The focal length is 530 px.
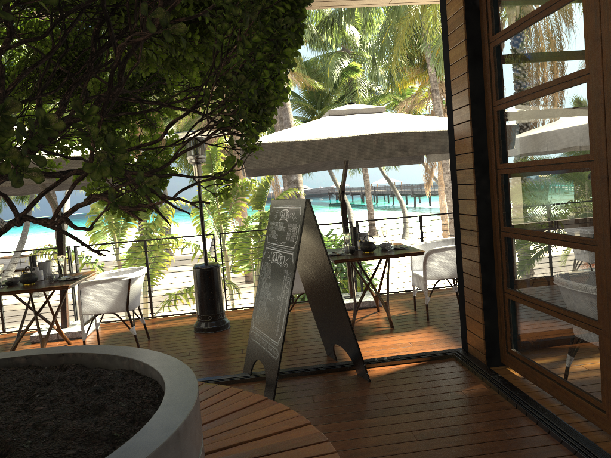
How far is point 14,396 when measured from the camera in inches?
70.4

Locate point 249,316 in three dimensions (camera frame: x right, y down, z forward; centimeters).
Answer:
(-67, 116, 627)

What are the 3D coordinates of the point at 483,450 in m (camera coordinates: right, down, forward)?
(0.95, 1.23, 2.82)

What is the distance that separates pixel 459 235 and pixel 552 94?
4.81ft

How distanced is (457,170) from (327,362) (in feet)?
6.23

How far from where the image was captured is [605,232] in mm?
2701

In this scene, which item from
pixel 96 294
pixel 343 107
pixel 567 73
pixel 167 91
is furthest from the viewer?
pixel 343 107

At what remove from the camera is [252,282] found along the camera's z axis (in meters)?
20.4

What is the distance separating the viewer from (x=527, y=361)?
3.64 m

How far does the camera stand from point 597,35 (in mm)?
2631

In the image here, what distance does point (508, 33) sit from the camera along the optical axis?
3.51 metres

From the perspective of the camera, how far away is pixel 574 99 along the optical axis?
2.89 meters

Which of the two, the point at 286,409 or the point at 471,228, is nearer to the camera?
the point at 286,409

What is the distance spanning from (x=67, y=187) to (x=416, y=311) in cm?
443

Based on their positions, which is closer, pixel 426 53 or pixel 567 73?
pixel 567 73

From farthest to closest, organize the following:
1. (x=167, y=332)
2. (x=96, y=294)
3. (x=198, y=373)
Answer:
(x=167, y=332) > (x=96, y=294) > (x=198, y=373)

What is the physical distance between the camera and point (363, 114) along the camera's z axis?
5.30 m

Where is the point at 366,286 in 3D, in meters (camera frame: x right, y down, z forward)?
(0.65, 0.71, 5.59)

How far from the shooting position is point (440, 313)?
5695 mm

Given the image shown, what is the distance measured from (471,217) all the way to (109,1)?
3174mm

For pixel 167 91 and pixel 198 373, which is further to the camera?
pixel 198 373

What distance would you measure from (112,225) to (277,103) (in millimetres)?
11040

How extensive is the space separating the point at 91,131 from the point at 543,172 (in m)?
3.02
